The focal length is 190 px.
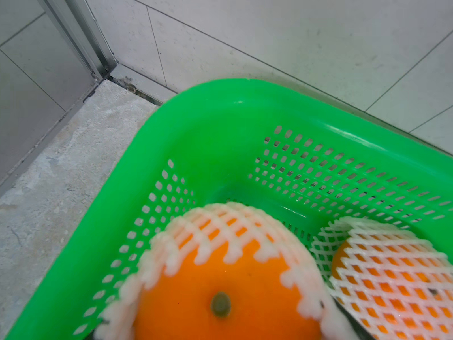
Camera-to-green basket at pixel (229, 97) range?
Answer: 118 millimetres
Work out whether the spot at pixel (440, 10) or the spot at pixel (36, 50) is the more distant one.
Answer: the spot at pixel (36, 50)
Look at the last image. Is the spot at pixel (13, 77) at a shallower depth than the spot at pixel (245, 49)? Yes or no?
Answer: no
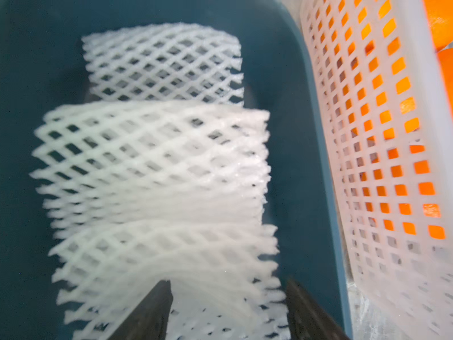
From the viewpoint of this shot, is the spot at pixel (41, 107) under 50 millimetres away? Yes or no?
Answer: no
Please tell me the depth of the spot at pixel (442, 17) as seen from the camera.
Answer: 161 millimetres
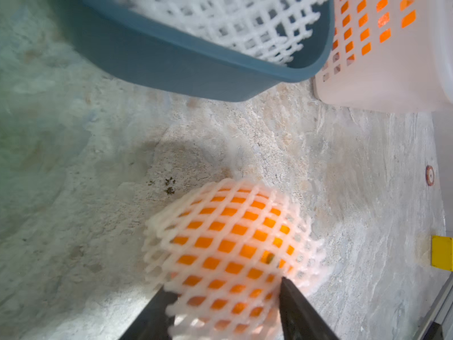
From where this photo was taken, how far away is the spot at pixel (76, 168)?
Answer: 102 millimetres
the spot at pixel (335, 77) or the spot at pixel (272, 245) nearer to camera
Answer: the spot at pixel (272, 245)
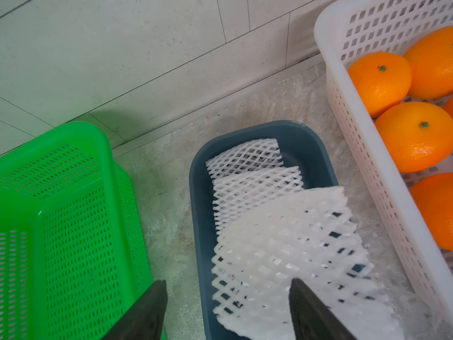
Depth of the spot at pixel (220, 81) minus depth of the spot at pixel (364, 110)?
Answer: 158 millimetres
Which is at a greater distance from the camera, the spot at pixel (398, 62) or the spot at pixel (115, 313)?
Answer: the spot at pixel (115, 313)
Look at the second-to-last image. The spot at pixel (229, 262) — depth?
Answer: 83 millimetres
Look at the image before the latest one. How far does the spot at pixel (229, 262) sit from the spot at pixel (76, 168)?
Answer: 92 millimetres
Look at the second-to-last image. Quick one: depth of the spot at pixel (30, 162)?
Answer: 94 millimetres
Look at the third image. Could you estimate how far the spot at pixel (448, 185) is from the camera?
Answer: 414 millimetres
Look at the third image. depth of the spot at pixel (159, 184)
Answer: 122 millimetres
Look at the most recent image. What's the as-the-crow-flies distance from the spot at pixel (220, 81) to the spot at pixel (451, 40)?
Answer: 284 millimetres
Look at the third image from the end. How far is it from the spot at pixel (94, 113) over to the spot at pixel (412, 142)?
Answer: 159 millimetres
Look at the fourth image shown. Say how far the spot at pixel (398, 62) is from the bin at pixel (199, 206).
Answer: 280 millimetres
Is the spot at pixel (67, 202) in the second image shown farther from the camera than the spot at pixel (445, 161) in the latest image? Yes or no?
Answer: no
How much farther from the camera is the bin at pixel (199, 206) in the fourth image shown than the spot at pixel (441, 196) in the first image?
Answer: 116 millimetres
